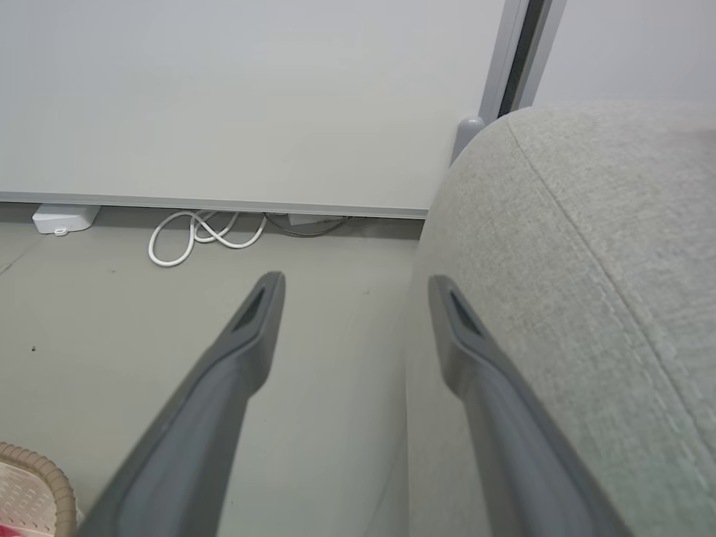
Question: Between the grey seat @ column 632, row 297 and the surface at column 678, row 185, which is further from where the shot was taken?
Answer: surface at column 678, row 185

Question: What's the distance to the surface at column 594, row 214 from the camera position (mm)? No need to be exact. Number only.
Answer: 149

Question: The surface at column 440, row 456 vs the surface at column 186, row 186: is the first one nearer the camera?
Answer: Yep

Question: The surface at column 283, row 503 or the surface at column 603, row 426, which one's closer?
Answer: surface at column 603, row 426

Question: Distance from the surface at column 594, row 214 to the grey seat @ column 632, row 297 (mm)? No need to be exact. Number only.
Answer: 47

Question: what depth is the surface at column 391, row 370 at
Give it in mm. No need to be exact. Number only.
Answer: 489

Question: Please determine how far apart the surface at column 440, row 456 and the surface at column 678, row 185 are. Give it in mm. No need to be exact. Number only.
Answer: 167

Question: What is the direct line distance between the surface at column 603, row 426 and the surface at column 391, row 370 (mm)? No need to be exact. Number only.
Answer: 401

